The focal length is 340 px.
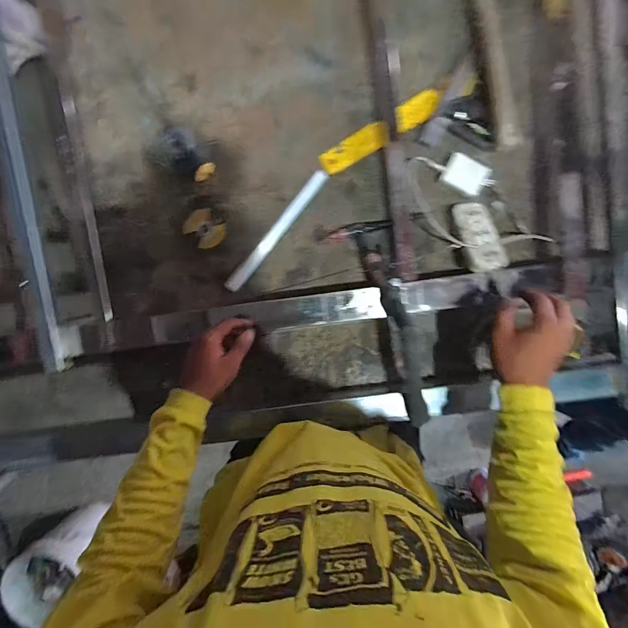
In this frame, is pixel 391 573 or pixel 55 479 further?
pixel 55 479

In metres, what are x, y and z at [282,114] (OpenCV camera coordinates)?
(-0.054, -0.340, 0.582)

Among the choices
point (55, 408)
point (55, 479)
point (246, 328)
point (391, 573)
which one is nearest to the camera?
point (391, 573)

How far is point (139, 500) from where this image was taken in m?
0.395

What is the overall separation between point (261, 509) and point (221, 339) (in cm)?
24.3

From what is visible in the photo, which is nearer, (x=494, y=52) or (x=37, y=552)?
(x=494, y=52)

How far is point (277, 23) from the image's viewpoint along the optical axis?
558 mm

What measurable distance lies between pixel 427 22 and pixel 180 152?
1.500 ft

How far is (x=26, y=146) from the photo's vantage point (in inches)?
20.60

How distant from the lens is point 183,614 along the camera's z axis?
0.779 ft

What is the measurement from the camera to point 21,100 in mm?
518

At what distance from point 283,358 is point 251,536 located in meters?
0.352

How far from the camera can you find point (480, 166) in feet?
1.820

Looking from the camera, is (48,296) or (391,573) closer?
(391,573)

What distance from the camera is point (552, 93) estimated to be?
22.72 inches

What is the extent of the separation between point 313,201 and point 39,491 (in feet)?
5.836

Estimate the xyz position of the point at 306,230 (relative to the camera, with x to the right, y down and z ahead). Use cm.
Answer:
(-1.3, -14.4, 59.2)

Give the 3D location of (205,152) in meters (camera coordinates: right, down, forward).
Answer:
(-0.185, -0.278, 0.586)

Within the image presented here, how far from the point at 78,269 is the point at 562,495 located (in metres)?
0.743

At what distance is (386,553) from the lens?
25.5 cm

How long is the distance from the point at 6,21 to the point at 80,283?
39.4 cm

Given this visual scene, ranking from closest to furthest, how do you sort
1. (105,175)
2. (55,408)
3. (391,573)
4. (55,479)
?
(391,573)
(105,175)
(55,408)
(55,479)

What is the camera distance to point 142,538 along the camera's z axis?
38.8 cm
